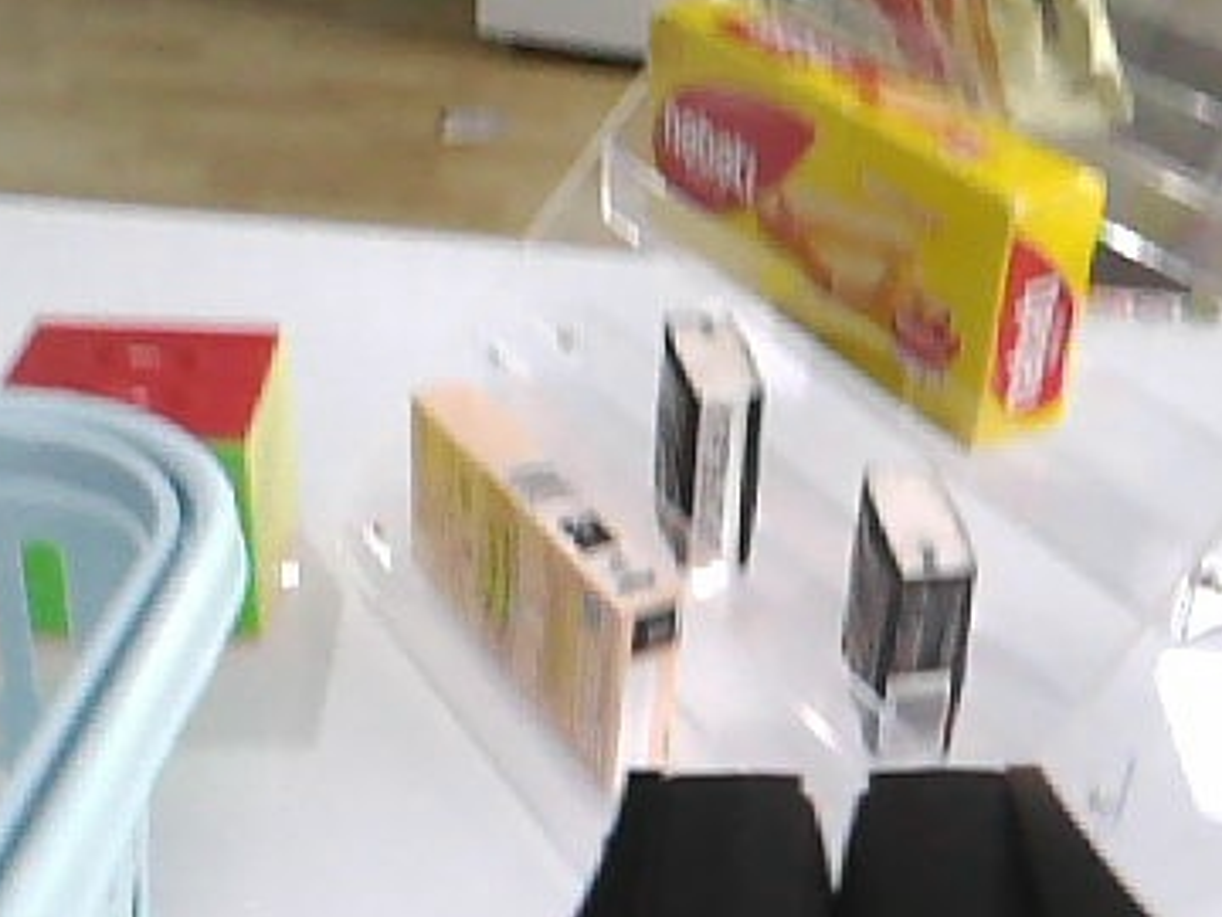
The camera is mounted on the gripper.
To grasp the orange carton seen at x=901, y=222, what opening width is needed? around 0.086 metres
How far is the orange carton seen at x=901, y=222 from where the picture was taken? around 0.503 metres
